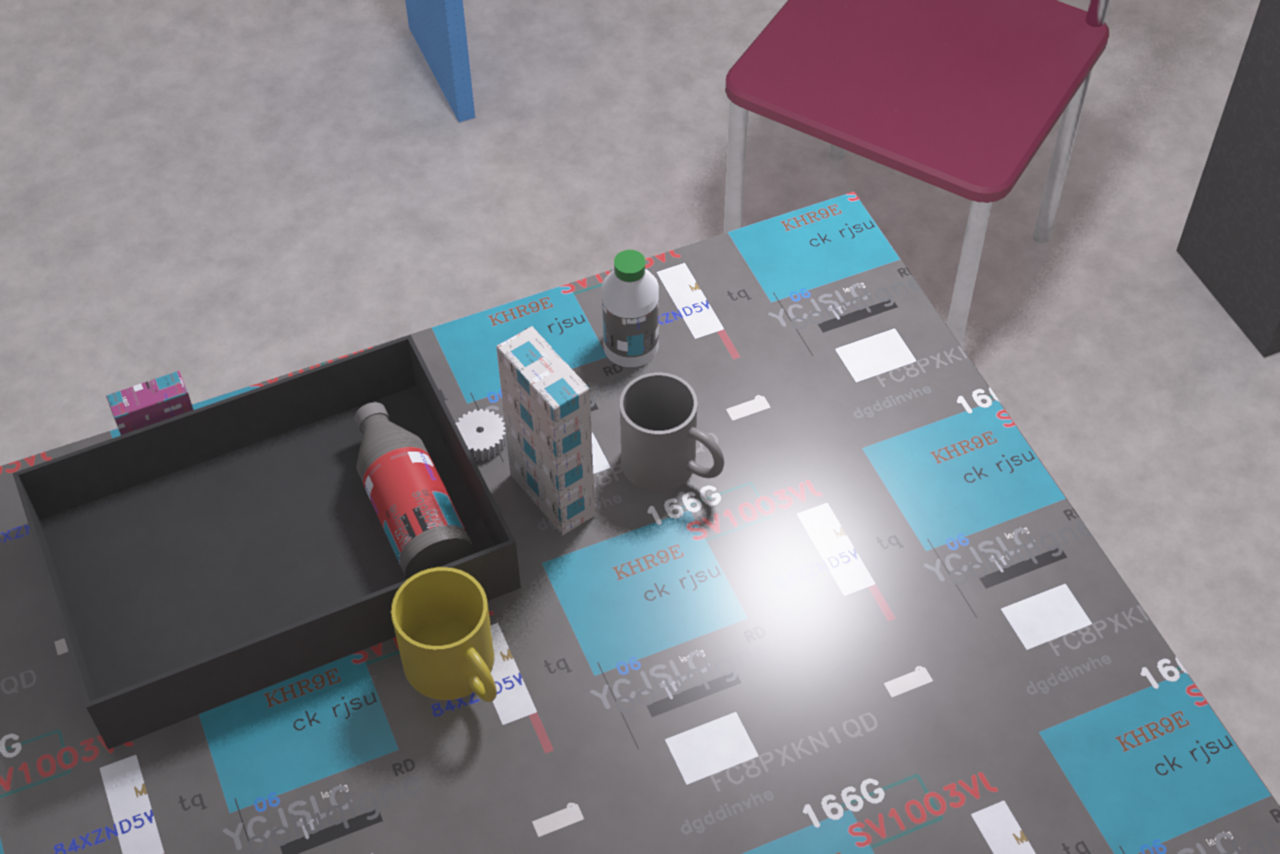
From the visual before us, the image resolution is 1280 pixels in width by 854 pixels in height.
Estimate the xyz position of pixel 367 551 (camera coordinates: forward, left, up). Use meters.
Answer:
(1.658, 0.249, -0.114)

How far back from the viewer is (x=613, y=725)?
155.4 centimetres

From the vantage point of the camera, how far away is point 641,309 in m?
1.724

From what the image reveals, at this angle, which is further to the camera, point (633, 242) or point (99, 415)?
point (633, 242)

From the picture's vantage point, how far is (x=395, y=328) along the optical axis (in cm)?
290.5

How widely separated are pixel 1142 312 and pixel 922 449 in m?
1.319

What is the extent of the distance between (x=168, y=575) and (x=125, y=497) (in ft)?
0.333

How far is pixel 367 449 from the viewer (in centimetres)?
165.5

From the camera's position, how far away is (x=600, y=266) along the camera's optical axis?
2982mm

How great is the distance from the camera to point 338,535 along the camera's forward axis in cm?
166.9

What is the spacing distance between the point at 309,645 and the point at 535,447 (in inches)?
10.25

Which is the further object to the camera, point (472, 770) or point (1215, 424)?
point (1215, 424)

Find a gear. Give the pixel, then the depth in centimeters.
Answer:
(483,433), 172.1 centimeters

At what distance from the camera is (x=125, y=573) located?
5.400 ft

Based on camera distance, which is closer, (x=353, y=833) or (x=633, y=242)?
(x=353, y=833)

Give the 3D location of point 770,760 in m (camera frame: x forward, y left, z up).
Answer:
(1.533, -0.110, -0.282)

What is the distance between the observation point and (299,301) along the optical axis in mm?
2940

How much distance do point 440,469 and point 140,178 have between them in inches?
63.66
